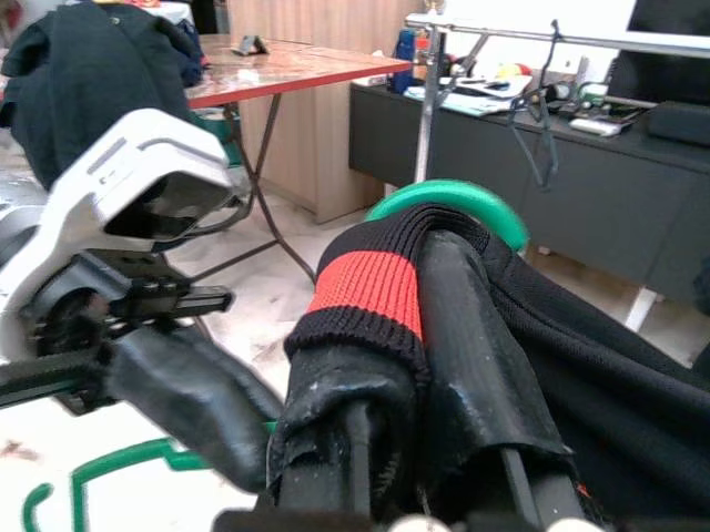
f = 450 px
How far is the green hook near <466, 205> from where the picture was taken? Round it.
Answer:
10 cm
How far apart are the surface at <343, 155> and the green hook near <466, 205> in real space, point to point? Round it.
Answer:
148 cm
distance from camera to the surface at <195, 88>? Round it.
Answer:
89 cm
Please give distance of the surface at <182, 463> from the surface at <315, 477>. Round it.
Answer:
12 cm
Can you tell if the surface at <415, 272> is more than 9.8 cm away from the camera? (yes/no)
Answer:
No
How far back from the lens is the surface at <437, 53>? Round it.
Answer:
86 cm
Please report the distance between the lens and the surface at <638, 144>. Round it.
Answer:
96 cm
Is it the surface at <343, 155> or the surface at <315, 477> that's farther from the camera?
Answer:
The surface at <343, 155>
